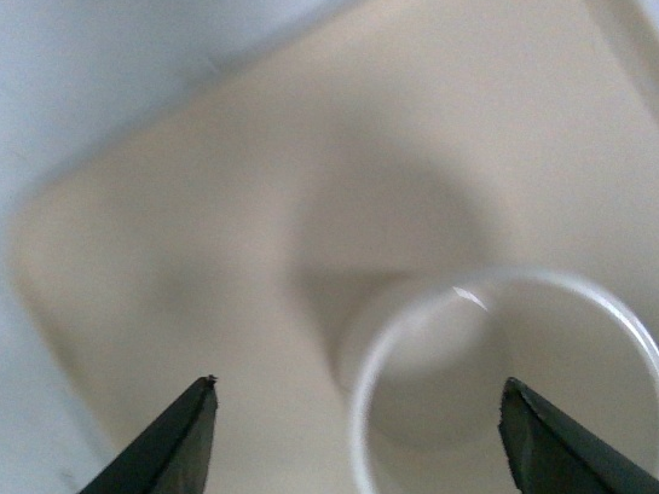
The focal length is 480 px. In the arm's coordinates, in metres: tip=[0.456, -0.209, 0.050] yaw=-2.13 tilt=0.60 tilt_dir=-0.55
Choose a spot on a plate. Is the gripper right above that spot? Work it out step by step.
Plate: at (220, 216)
Going straight down, the gripper lands at: (321, 340)
Gap right in the picture ≈ -0.046 m
Gap up in the picture ≈ 0.054 m
Picture right, in the arm's axes = (cos(yaw), sin(yaw)) = (cos(-2.13), sin(-2.13)) = (-0.531, -0.848)
Picture up, in the arm's axes = (-sin(yaw), cos(yaw)) = (0.848, -0.531)
Move = gap right × picture right + gap up × picture up = -0.046 × (-0.531, -0.848) + 0.054 × (0.848, -0.531) = (0.070, 0.010) m
New position = tip + move = (0.456, -0.209) + (0.070, 0.010) = (0.526, -0.199) m
Distance to move = √(0.070² + 0.010²) = 0.071 m
Lined up (within 0.02 m)? 0.071 ≥ 0.02, so no
